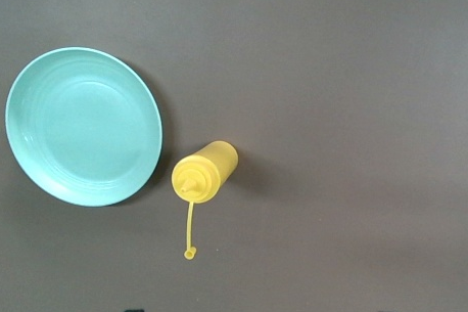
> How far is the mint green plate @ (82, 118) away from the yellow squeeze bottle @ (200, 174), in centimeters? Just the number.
24.5
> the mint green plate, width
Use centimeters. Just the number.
19.7
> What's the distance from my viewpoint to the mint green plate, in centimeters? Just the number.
51.1
